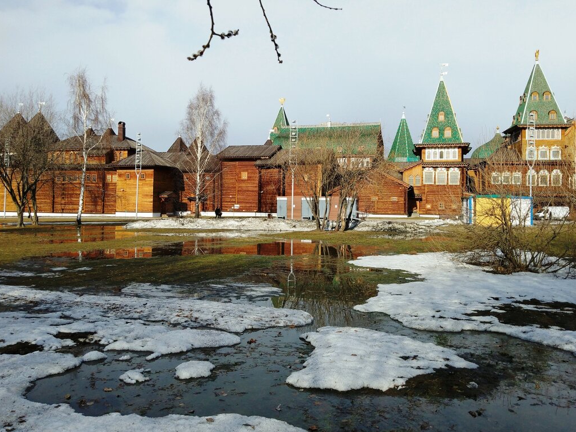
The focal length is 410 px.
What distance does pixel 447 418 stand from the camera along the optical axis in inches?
144

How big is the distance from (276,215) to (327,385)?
43.7 m

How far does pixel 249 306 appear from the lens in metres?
7.61

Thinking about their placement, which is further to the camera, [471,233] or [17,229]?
[17,229]

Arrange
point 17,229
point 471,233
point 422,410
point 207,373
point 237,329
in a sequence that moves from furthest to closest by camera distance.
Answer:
point 17,229 → point 471,233 → point 237,329 → point 207,373 → point 422,410

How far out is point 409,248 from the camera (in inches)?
727

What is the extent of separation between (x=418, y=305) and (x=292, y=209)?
113 feet

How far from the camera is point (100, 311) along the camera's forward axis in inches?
281

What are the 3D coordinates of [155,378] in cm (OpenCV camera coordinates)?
(-144, 177, 450)

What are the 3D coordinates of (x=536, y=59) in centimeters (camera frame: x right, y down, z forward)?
(3492, -2197, 5739)

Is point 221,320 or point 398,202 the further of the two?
point 398,202

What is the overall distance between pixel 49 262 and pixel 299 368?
37.5 ft

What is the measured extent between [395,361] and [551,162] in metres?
56.1

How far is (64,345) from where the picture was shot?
5.45 m

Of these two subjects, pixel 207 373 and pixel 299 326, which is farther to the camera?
pixel 299 326

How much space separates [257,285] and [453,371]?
5.82m

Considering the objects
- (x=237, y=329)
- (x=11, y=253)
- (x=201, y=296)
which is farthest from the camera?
(x=11, y=253)

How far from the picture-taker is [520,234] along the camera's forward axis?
10.9 m

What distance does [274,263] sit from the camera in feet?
44.5

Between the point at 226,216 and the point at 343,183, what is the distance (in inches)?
1052

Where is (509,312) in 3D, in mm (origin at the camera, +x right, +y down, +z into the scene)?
(3999, 1741, 7349)

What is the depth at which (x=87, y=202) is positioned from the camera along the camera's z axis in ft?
179

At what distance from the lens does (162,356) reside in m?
5.16
